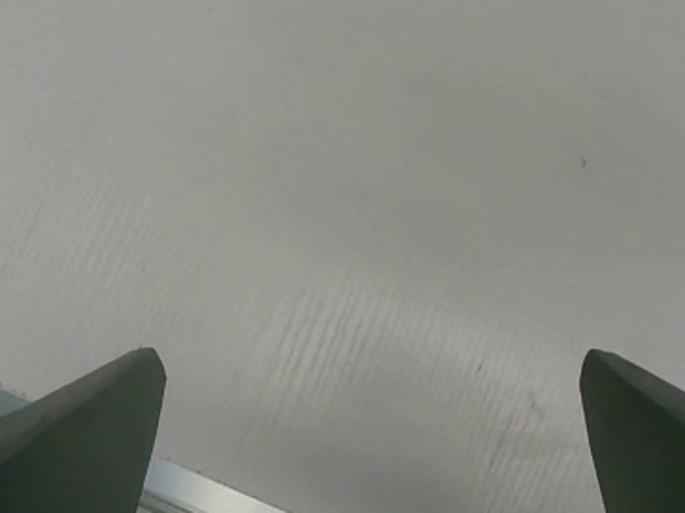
From where the picture was taken, the point at [93, 185] is about 13.2 in away.
In camera coordinates, the point at [633, 351] has a depth of 12.3 in.
The straight-line distance between the point at [265, 197] and the point at [633, 351] is 6.9 in.
In this image, the depth of the point at [265, 197] is roughly 13.0 in.
The distance of the point at [93, 185] from the point at [14, 248] is about 1.7 in.
The real-world distance between the point at [506, 310] and the point at [51, 183] is approximately 8.2 in.
The depth of the point at [14, 248] is 13.0 in.
